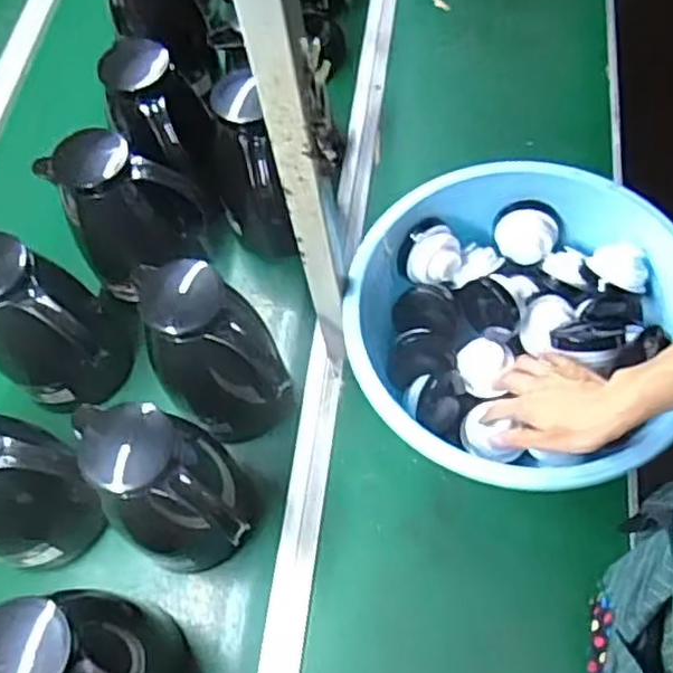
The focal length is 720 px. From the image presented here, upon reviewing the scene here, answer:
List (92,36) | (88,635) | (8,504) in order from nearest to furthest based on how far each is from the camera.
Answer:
(88,635)
(8,504)
(92,36)

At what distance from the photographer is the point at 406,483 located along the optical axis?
785 millimetres

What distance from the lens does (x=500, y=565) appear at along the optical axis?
2.345ft

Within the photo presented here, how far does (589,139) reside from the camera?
54.01 inches

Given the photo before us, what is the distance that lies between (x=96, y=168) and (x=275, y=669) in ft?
1.807

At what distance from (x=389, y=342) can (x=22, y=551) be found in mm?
430

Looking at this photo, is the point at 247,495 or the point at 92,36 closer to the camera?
the point at 247,495

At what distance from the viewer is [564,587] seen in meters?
0.680

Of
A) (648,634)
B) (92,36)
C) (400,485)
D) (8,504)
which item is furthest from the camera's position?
(92,36)

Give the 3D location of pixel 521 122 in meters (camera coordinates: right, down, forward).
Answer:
(0.349, -0.402, 1.351)

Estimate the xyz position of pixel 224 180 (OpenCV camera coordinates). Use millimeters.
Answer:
(-132, -185, 884)

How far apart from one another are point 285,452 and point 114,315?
0.257 m

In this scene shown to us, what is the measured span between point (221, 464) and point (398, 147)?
776mm

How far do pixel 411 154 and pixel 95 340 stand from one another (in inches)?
29.73

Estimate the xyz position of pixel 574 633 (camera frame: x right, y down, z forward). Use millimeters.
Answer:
(225, 281, 656)

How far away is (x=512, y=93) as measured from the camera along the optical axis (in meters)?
1.311

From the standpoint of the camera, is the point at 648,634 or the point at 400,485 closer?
the point at 648,634

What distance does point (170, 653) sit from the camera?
717mm

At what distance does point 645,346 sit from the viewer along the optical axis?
711mm

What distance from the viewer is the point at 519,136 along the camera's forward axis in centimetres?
136.5

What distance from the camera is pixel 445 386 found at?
80.2 centimetres

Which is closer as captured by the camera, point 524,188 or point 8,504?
point 8,504

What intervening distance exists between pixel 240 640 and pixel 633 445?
1.446 feet
